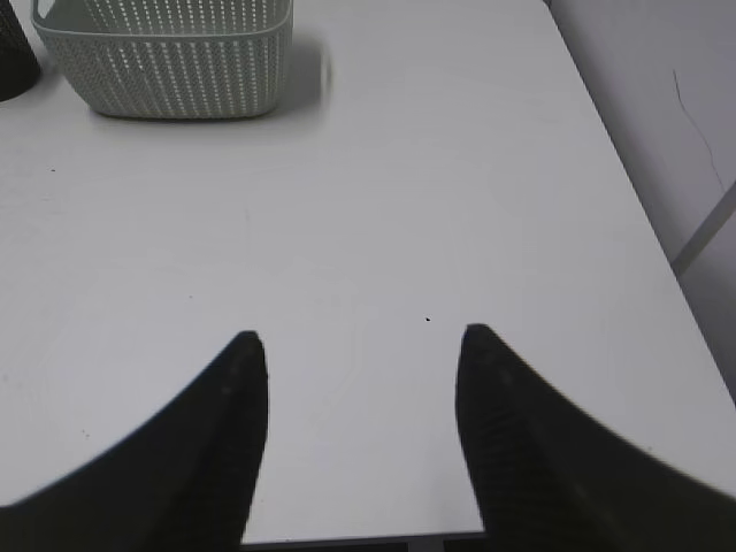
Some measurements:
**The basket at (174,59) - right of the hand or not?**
no

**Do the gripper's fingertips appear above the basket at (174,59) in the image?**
No.

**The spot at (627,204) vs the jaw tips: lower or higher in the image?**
The spot at (627,204) is higher in the image.

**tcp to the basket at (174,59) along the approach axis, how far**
Counting only the direction the gripper points, the basket at (174,59) is ahead of the jaw tips by 368 mm.

